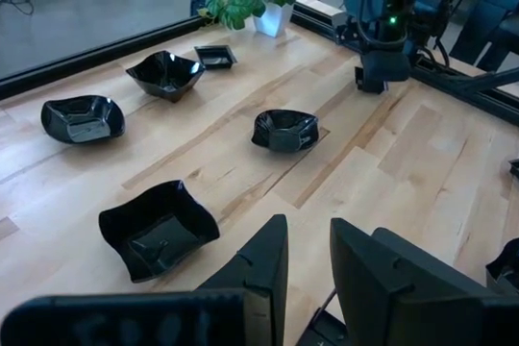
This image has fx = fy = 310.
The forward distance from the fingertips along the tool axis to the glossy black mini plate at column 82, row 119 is 28 cm.
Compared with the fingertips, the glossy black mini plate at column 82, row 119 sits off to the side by 26 cm to the left.
